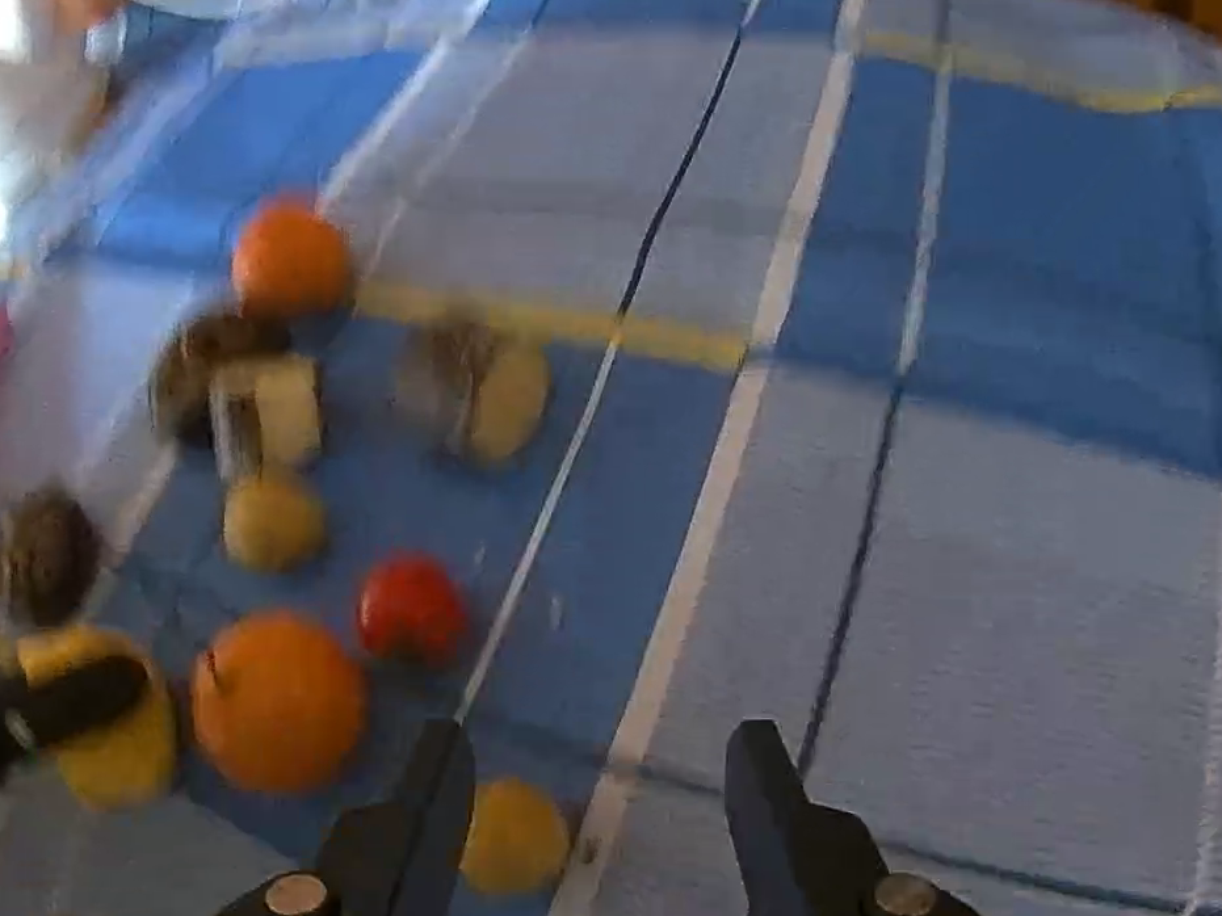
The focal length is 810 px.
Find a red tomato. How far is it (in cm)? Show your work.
Position in the image: (414, 613)
Endpoints: (358, 597), (468, 616)
Span in the image = sqrt((468 - 358)**2 + (616 - 597)**2) = 112 px
Real span ~ 2.6 cm
Depth = focal length * real span / span in the image = 810 * 2.6 / 112 = 18.8 cm
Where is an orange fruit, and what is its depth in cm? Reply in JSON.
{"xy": [274, 689], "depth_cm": 16.1}
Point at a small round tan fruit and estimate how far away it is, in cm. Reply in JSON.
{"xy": [516, 849], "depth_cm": 15.2}
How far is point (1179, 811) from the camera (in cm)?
13.8
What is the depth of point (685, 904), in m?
0.155
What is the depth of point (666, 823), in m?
0.164
